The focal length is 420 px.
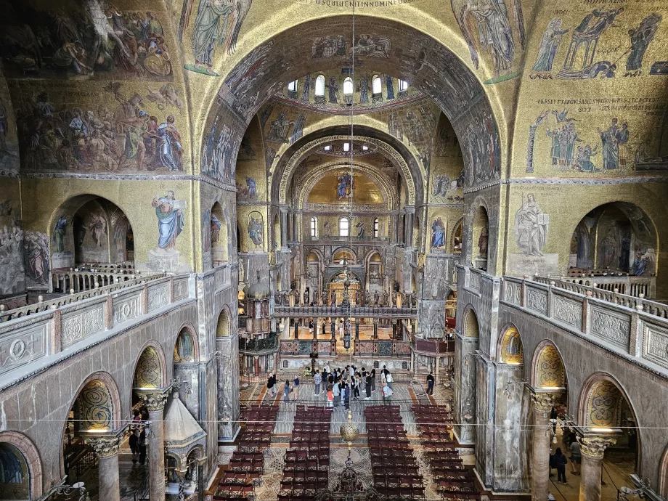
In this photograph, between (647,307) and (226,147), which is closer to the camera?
(647,307)

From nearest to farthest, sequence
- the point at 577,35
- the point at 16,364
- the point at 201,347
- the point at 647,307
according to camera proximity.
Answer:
the point at 16,364 → the point at 647,307 → the point at 577,35 → the point at 201,347

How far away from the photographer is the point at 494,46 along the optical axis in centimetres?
1227

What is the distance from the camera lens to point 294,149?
88.8 feet

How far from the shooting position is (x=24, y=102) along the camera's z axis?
12281 mm

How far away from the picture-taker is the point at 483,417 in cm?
1409

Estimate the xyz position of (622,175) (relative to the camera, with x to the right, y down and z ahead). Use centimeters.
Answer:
(861, -224, 1261)

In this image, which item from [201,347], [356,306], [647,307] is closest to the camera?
[647,307]

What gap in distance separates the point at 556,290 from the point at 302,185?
28045 millimetres

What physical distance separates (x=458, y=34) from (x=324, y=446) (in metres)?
14.3

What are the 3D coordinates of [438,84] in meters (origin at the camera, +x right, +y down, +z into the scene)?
(3.87, -6.11, 15.57)

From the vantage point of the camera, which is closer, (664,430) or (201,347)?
(664,430)

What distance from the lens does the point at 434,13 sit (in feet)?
41.1

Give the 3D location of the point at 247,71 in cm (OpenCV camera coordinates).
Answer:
(-283, -588, 1388)

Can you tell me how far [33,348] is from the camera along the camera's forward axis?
21.2 feet

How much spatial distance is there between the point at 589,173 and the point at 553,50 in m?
3.76

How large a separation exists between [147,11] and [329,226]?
101ft

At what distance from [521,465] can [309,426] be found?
7671 mm

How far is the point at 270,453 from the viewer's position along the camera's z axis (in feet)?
52.2

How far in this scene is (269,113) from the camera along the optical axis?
926 inches

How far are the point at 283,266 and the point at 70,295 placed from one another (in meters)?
22.7

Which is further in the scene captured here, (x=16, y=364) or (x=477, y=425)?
(x=477, y=425)

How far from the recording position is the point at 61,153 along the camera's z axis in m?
12.8
